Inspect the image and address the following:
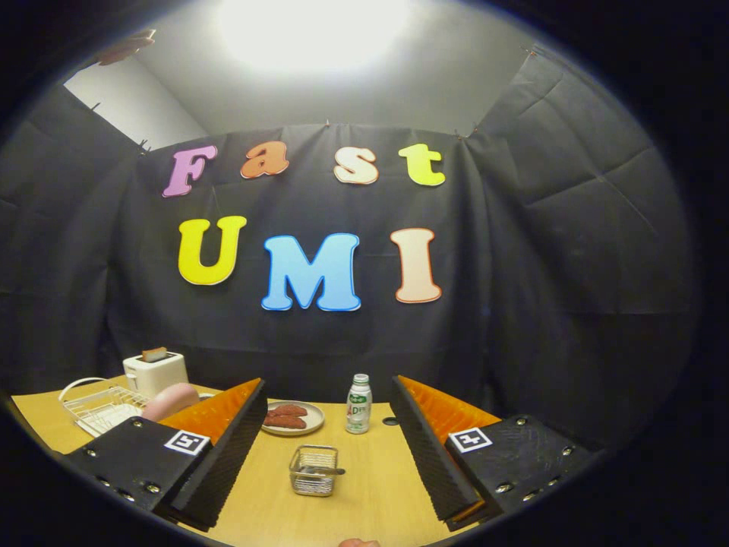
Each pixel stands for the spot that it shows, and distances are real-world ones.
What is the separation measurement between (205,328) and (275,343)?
28.9 centimetres

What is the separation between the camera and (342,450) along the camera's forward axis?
1.354 feet

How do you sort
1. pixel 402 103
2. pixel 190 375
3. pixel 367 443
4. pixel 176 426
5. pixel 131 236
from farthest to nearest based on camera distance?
1. pixel 402 103
2. pixel 131 236
3. pixel 190 375
4. pixel 367 443
5. pixel 176 426

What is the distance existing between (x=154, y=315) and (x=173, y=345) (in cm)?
17.4

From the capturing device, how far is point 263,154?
0.954 m

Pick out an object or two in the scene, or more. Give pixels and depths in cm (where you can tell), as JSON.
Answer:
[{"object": "small wire basket", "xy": [308, 472]}, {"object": "green label", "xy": [358, 404], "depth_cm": 50.1}, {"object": "wooden table", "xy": [371, 485]}, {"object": "white toaster", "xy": [156, 372], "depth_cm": 46.3}, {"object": "white wire dish rack", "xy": [101, 408]}, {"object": "pink plate", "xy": [171, 400]}]

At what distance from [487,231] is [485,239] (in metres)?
0.040

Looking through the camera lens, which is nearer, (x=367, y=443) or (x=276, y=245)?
(x=367, y=443)

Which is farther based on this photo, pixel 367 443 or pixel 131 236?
pixel 131 236

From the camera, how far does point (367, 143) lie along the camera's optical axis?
1001 millimetres

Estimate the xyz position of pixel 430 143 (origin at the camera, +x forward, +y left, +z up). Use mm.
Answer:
(1023, -342, 719)

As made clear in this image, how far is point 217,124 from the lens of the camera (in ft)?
4.772

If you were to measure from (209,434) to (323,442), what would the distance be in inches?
21.00

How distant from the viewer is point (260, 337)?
79.4cm

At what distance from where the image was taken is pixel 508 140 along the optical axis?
0.726 metres

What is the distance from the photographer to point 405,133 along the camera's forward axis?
1031 millimetres

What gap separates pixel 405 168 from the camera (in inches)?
38.54

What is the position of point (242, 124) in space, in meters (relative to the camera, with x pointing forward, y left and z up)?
(1.497, 0.929, 1.424)
